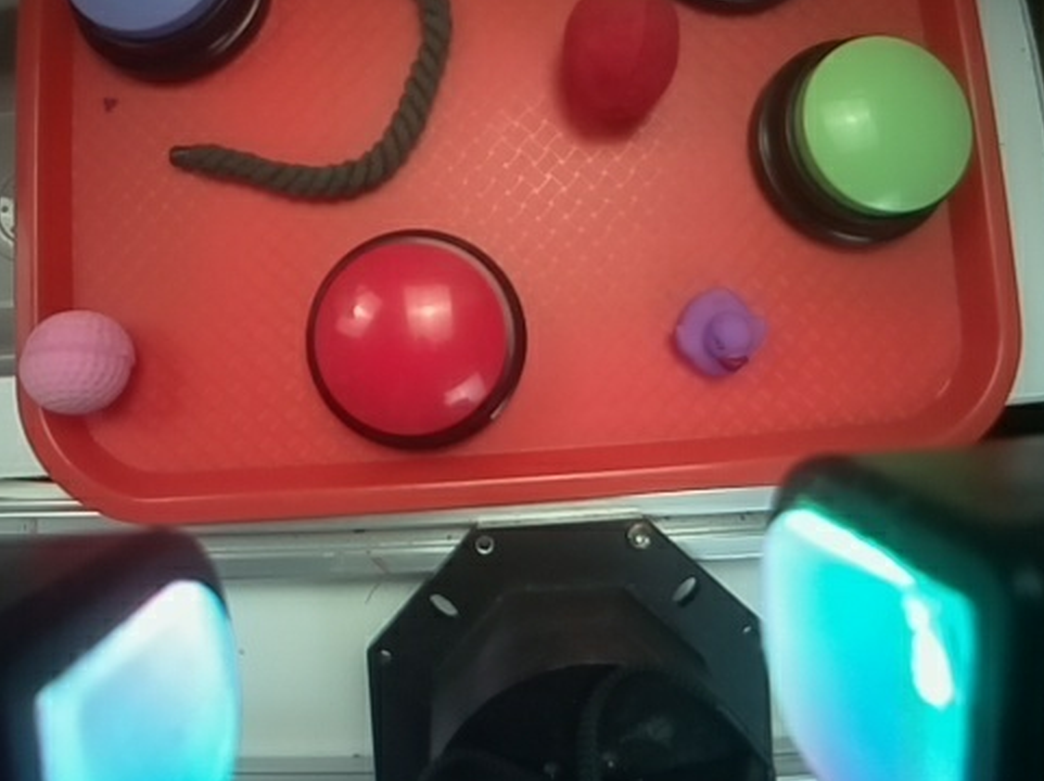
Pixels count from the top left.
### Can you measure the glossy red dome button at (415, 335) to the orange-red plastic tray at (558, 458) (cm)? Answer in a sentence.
distance from the glossy red dome button at (415, 335) to the orange-red plastic tray at (558, 458) is roughly 7.7 cm

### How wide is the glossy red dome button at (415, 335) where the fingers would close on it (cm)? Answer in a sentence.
The glossy red dome button at (415, 335) is roughly 7.9 cm across.

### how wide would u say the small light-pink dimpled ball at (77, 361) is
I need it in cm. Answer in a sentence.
The real width of the small light-pink dimpled ball at (77, 361) is roughly 4.1 cm.

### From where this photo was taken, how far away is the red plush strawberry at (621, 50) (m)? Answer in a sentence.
The red plush strawberry at (621, 50) has a depth from the camera of 0.260 m.

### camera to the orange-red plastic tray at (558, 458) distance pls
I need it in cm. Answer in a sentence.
The orange-red plastic tray at (558, 458) appears at a camera distance of 27.8 cm.

